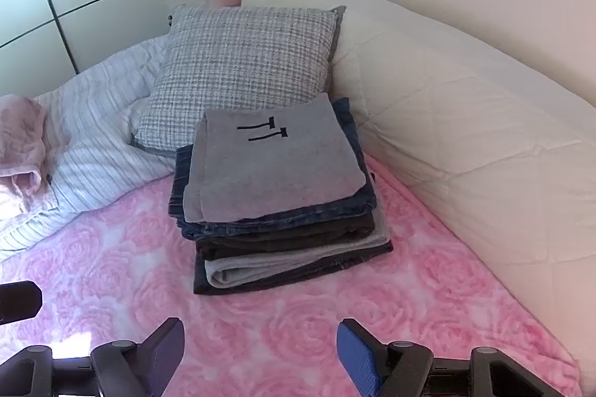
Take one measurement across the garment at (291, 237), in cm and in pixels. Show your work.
Actual span ≈ 27.1 cm
Edge pixels: (197, 252), (374, 225)
Apparent span = sqrt((374 - 197)^2 + (252 - 225)^2) = 179 px
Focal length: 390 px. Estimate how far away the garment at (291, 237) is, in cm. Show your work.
Depth = focal length * actual span / apparent span = 390 * 27.1 / 179 = 59.0 cm
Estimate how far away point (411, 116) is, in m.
0.631
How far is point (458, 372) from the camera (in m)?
0.079
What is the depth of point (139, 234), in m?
0.735
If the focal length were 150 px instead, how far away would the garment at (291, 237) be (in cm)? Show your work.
Depth = focal length * actual span / apparent span = 150 * 27.1 / 179 = 22.7 cm
